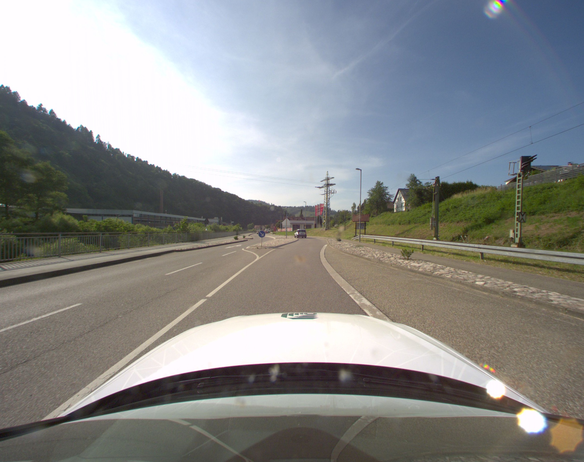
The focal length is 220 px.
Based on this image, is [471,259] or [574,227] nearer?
[471,259]

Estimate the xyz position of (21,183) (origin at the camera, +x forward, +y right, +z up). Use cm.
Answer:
(6280, -7898, 1316)

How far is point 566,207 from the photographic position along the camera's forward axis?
59.5ft

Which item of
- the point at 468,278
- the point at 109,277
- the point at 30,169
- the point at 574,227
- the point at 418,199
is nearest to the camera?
the point at 468,278

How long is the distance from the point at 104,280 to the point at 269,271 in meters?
5.35

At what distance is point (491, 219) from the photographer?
24667 millimetres

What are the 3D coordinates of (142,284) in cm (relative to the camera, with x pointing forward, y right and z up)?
(636, -447, -156)

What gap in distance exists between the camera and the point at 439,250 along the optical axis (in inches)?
501

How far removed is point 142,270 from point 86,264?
265cm

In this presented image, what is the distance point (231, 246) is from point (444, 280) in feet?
60.1

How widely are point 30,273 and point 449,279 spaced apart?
13.1 metres

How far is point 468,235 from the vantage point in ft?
81.7

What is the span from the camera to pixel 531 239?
17418 mm

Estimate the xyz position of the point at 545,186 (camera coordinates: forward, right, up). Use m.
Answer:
(22.77, 25.98, 4.46)

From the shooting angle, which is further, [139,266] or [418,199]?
[418,199]

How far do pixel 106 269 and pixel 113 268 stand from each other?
0.97 feet

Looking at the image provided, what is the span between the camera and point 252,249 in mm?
17247

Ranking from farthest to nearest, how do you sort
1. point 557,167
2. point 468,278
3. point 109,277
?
point 557,167 → point 109,277 → point 468,278

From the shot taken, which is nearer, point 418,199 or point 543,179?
point 543,179

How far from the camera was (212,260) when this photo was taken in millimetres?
11142

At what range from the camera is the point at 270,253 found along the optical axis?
555 inches

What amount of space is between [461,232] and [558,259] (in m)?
22.2

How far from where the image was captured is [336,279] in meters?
6.60
